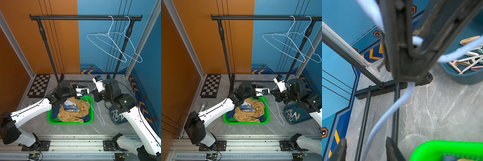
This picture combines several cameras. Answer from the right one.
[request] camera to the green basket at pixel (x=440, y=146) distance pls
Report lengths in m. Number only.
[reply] 0.264
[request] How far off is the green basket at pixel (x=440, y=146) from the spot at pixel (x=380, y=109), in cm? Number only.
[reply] 30.1
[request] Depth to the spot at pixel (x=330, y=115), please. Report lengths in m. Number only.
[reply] 0.519
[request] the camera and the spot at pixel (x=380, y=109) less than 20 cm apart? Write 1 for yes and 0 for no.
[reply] 0
